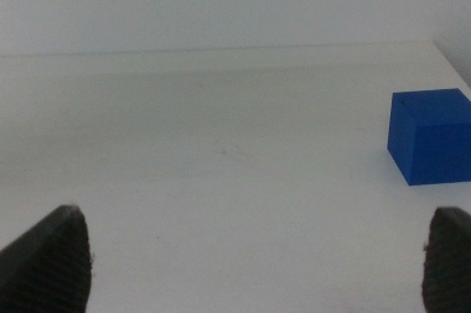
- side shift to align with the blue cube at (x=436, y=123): Right by 13 cm
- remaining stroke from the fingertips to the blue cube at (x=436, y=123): 25 cm
